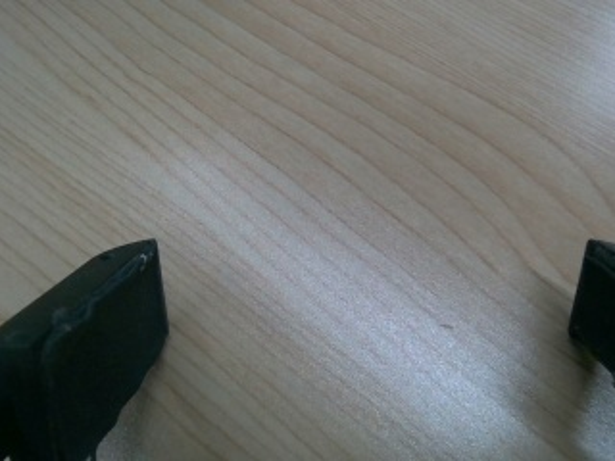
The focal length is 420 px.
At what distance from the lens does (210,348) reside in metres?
0.096

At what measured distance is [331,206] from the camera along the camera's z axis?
0.111m

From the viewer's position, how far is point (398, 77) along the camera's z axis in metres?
0.130

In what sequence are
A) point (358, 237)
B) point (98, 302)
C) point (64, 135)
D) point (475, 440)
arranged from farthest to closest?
point (64, 135), point (358, 237), point (475, 440), point (98, 302)

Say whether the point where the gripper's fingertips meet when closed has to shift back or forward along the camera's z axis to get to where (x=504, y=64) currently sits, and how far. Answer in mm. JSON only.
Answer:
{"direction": "forward", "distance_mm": 19}

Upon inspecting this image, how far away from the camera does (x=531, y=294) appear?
0.097 m

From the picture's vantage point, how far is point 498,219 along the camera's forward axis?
106 mm

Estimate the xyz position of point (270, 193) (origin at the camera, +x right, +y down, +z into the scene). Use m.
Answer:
(-0.010, -0.010, 0.113)

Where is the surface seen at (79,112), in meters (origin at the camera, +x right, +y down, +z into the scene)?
(-0.069, -0.036, 0.130)

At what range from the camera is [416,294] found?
0.099 m

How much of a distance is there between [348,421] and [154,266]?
51 millimetres

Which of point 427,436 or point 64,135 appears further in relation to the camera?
point 64,135

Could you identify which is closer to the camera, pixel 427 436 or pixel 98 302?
pixel 98 302

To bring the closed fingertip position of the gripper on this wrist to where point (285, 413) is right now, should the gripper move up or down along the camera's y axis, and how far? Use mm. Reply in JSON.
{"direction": "down", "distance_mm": 31}

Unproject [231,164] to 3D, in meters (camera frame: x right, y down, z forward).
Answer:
(-0.021, -0.019, 0.118)

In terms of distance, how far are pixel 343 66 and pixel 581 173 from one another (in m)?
0.078

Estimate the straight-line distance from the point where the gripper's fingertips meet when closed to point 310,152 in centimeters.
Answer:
3.4

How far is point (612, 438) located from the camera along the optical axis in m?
0.083

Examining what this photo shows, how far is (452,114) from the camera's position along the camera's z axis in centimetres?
12.3

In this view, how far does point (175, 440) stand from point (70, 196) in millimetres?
71

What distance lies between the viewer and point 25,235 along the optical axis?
0.112 metres

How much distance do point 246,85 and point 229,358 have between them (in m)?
0.083

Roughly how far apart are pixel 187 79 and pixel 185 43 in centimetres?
1.7

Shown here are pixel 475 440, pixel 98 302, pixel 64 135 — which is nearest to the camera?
pixel 98 302

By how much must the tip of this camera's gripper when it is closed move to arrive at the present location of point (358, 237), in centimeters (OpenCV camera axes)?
(-0.2, -0.7, -0.5)

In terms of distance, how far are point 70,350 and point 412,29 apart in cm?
13.6
